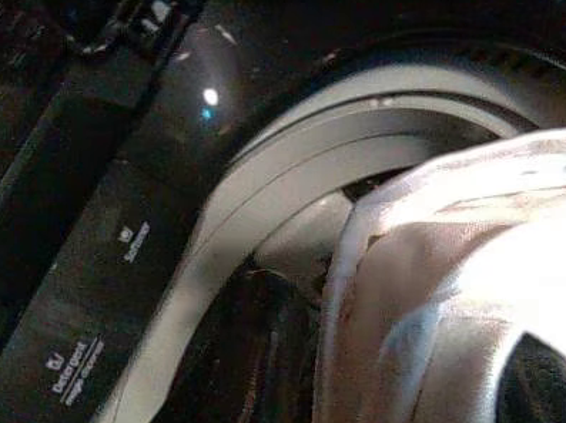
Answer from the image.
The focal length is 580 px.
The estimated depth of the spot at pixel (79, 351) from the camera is 41cm.
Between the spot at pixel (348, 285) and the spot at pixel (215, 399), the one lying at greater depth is the spot at pixel (348, 285).
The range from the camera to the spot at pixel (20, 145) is 36cm.
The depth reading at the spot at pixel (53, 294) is 40cm.
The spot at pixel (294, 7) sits 44cm from the camera.
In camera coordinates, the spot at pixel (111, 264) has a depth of 42cm.
